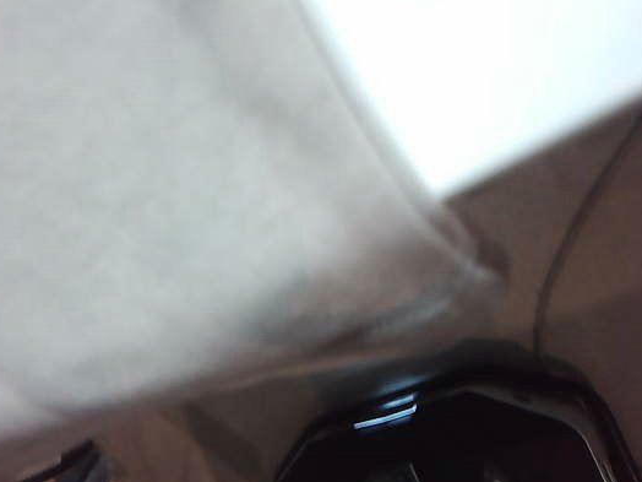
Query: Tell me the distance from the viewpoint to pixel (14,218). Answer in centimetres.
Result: about 10 cm
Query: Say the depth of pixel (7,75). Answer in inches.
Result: about 4 in
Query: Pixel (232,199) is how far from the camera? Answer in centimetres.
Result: about 8 cm
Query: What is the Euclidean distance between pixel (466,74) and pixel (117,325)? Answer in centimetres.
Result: about 7 cm
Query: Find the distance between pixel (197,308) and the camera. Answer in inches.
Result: about 3 in
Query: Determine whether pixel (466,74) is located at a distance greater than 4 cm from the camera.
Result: yes
